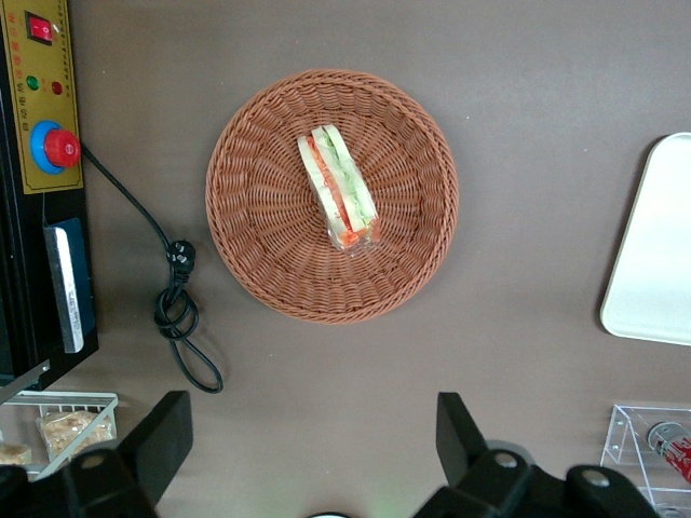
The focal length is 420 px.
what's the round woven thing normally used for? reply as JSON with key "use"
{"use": "holding or serving food and other small items"}
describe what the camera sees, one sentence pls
A wrapped sandwich sits in a round wicker basket on a gray surface, with a black and yellow machine and its coiled cord to the left, a white tray to the right, and black gripper parts along the bottom.
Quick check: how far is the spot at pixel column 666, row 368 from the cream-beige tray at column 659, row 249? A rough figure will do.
It comes to 18 centimeters.
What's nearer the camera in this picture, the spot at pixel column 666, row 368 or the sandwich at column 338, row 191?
The sandwich at column 338, row 191 sits closer.
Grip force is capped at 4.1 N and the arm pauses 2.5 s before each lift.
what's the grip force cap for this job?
The grip force cap is 4.1 N.
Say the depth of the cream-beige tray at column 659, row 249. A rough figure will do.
53 centimeters from the camera.
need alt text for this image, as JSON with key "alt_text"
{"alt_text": "Top-down view of a wrapped sandwich in a round wicker basket on a gray table, beside a machine with a red button and a white tray"}
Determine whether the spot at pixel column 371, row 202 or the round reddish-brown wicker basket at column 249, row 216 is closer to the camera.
The closer one is the spot at pixel column 371, row 202.
